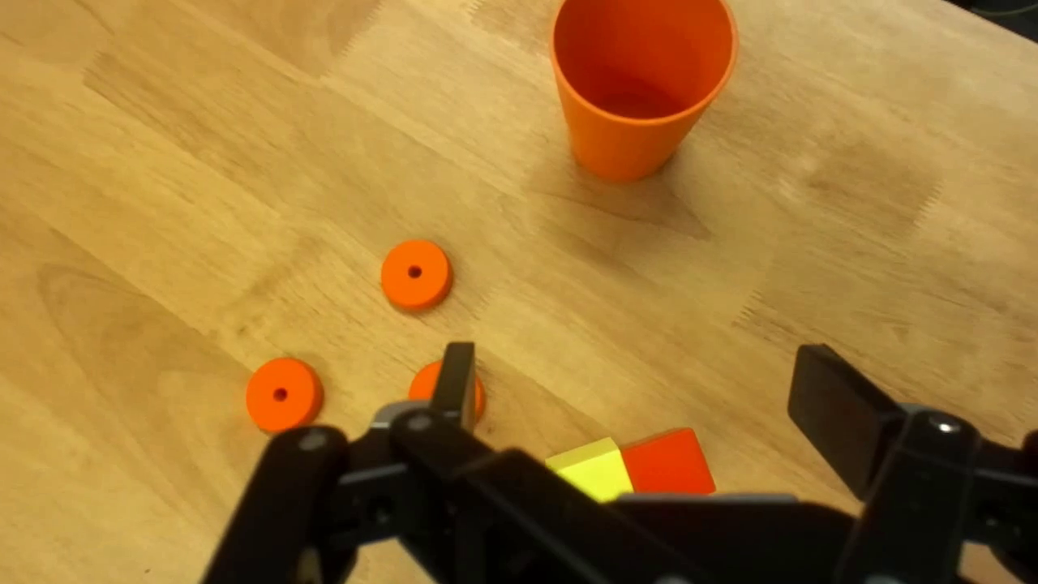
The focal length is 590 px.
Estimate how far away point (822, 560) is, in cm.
8.3
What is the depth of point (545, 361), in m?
0.301
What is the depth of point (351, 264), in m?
0.319
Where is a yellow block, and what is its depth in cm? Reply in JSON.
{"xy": [589, 465], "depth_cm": 26.3}
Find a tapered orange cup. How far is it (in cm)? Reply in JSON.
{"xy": [643, 51], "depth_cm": 29.7}
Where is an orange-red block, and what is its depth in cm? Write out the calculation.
Position in the image: (665, 461)
Edge pixels: (631, 482), (704, 457)
Size in the image = sqrt((704 - 631)^2 + (482 - 457)^2) = 77 px
Physical size ≈ 3.4 cm
Depth = focal length * physical size / size in the image = 590 * 3.4 / 77 = 26.1 cm
